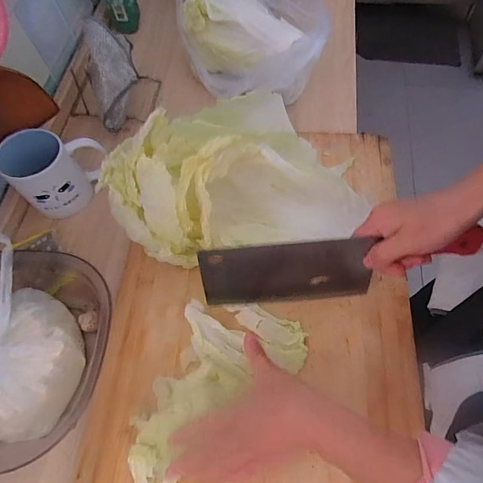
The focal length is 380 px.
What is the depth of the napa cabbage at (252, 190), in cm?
45.1
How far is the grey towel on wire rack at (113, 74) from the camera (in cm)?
58.6
